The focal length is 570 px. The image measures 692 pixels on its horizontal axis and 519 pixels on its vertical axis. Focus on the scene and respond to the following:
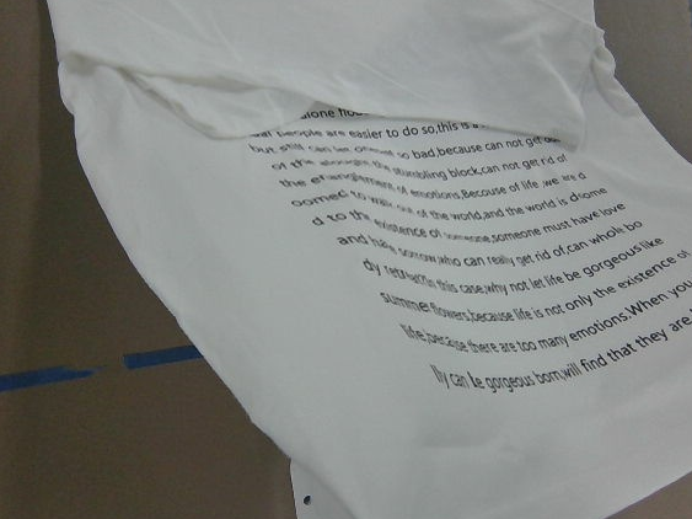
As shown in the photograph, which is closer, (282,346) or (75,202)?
(282,346)

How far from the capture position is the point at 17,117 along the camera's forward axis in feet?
1.232

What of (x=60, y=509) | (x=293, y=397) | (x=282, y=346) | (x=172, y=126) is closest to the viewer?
(x=293, y=397)

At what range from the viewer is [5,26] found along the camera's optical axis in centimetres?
37.6

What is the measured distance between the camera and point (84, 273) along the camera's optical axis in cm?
38.5

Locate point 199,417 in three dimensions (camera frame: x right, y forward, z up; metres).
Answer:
(-0.105, 0.407, -0.113)

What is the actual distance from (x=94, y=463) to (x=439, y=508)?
0.259m

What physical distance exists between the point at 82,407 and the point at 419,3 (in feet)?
1.298

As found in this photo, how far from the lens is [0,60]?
0.374 m

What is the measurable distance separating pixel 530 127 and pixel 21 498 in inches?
18.41

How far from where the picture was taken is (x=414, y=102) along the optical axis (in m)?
0.441

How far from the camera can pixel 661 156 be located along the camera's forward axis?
1.653ft

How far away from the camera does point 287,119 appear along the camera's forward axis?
0.384m

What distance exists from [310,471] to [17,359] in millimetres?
249

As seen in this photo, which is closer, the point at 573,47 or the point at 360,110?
the point at 360,110

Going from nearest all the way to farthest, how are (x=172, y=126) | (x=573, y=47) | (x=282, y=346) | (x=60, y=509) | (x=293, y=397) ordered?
(x=293, y=397) → (x=282, y=346) → (x=172, y=126) → (x=60, y=509) → (x=573, y=47)

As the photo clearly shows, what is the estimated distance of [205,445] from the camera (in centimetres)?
40.7

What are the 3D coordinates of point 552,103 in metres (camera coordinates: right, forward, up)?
(0.179, 0.500, 0.135)

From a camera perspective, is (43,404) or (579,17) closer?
(43,404)

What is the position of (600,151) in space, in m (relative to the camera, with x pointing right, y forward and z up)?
(0.221, 0.501, 0.093)

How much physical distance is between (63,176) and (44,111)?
45mm

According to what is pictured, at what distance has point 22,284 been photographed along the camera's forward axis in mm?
370

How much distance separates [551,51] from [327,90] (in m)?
0.240
